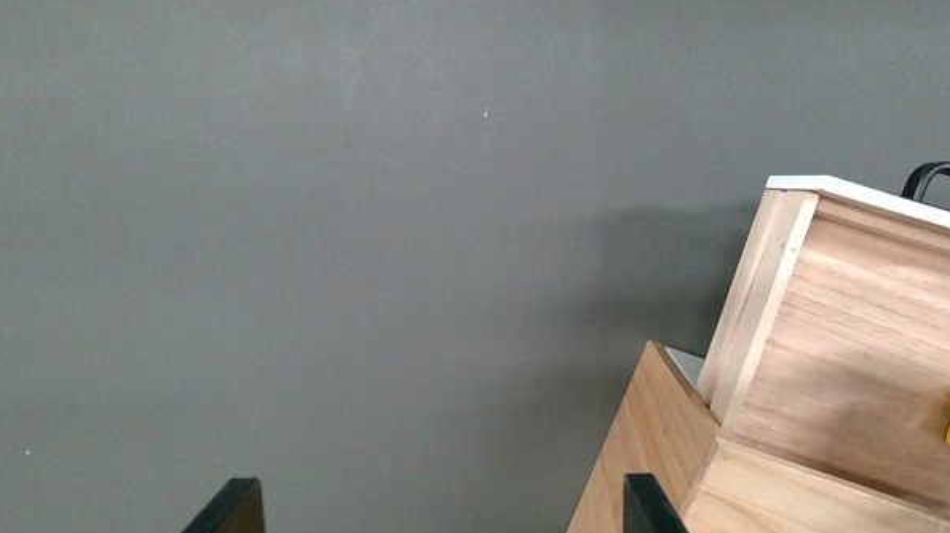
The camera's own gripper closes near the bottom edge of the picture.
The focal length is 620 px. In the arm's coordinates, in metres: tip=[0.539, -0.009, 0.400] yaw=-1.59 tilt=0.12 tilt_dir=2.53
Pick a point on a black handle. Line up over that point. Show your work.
Black handle: pixel (922, 176)
Where the gripper would land: (504, 266)
Error right in the image ≈ 0.272 m
Error up in the image ≈ 0.080 m
Image right, in the arm's axes = (cos(yaw), sin(yaw)) = (cos(-1.59), sin(-1.59)) = (-0.019, -1.000)
Image up, in the arm's axes = (-sin(yaw), cos(yaw)) = (1.000, -0.019)
Move = error right · image right + error up · image up = 0.272 · (-0.019, -1.000) + 0.080 · (1.000, -0.019) = (0.075, -0.274) m
New position = tip + move = (0.539, -0.009) + (0.075, -0.274) = (0.614, -0.283) m
Length of the move = √(0.075² + (-0.274)²) = 0.284 m
Already lined up (within 0.02 m)? 0.284 ≥ 0.02, so no
